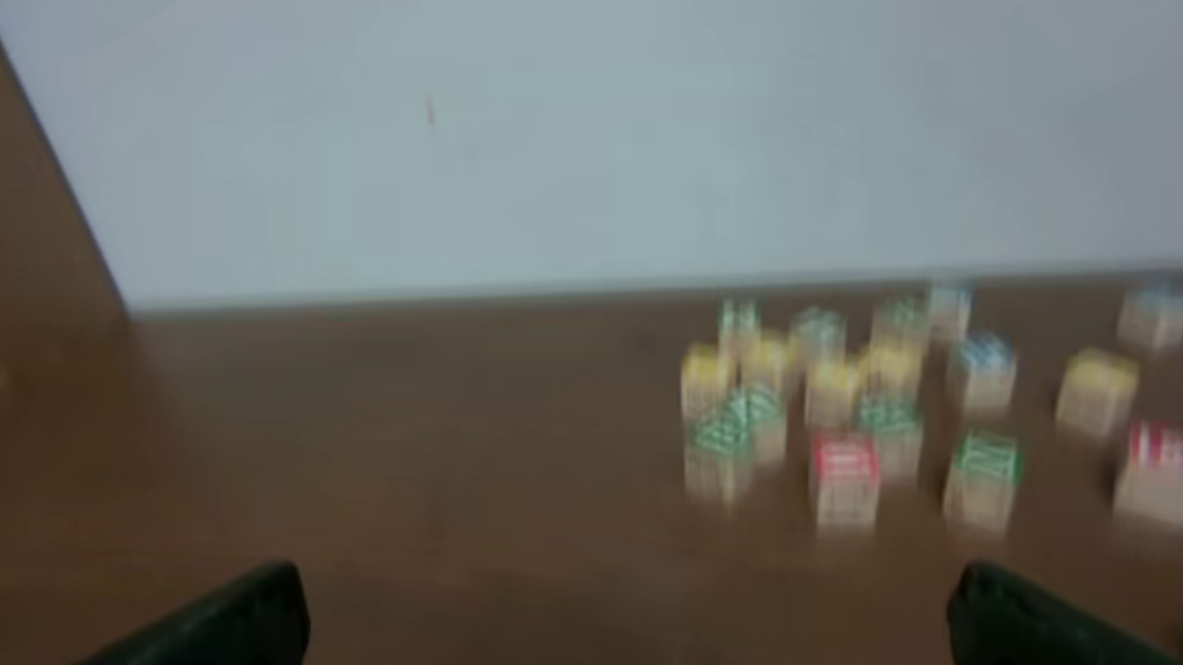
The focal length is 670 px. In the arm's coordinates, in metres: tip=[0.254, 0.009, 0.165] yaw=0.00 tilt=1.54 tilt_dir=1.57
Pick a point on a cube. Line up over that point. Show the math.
Cube: pixel (984, 468)
Going straight down, the gripper lands: below the image
Gap right in the image: about 0.174 m
Gap up in the image: about 0.199 m
Image right, in the arm's axes = (cos(yaw), sin(yaw)) = (cos(0.00), sin(0.00)) = (1.000, 0.000)
Image up, in the arm's axes = (-sin(yaw), cos(yaw)) = (0.000, 1.000)
Move = gap right * image right + gap up * image up = 0.174 * (1.000, 0.000) + 0.199 * (0.000, 1.000) = (0.174, 0.199) m
Goal = tip + move = (0.254, 0.009) + (0.174, 0.199) = (0.428, 0.208) m
Length of the move = sqrt(0.174^2 + 0.199^2) = 0.264 m
Already lined up (within 0.02 m)? 0.264 >= 0.02, so no
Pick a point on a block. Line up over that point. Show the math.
Block: pixel (1099, 386)
Going straight down, the gripper lands: below the image
Gap right in the image: about 0.272 m
Gap up in the image: about 0.266 m
Image right, in the arm's axes = (cos(yaw), sin(yaw)) = (cos(0.00), sin(0.00)) = (1.000, 0.000)
Image up, in the arm's axes = (-sin(yaw), cos(yaw)) = (0.000, 1.000)
Move = gap right * image right + gap up * image up = 0.272 * (1.000, 0.000) + 0.266 * (0.000, 1.000) = (0.272, 0.266) m
Goal = tip + move = (0.254, 0.009) + (0.272, 0.266) = (0.526, 0.275) m
Length of the move = sqrt(0.272^2 + 0.266^2) = 0.380 m
Already lined up (within 0.02 m)? 0.380 >= 0.02, so no
